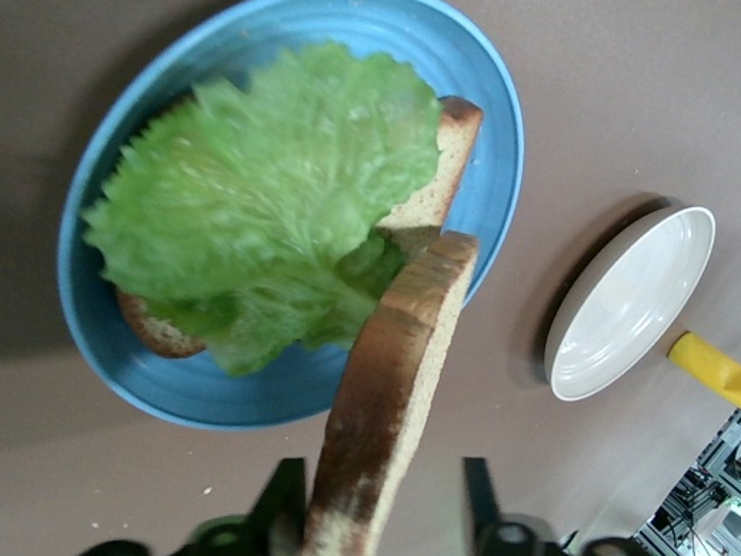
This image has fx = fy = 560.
move to the lettuce seen at (234, 215) in tool frame ... left 46 mm, then up 81 mm, then forward 12 mm
Image up/down needed from the tool axis for the blue plate seen at (371, 15) ... up
Own-frame vertical fingertip shift toward the slice seen at (380, 408) ... up
lateral correction for the blue plate seen at (371, 15) ... left 6 mm
depth of the slice seen at (380, 408) ... 131 mm
gripper advance needed to reach the blue plate seen at (371, 15) ... 45 mm
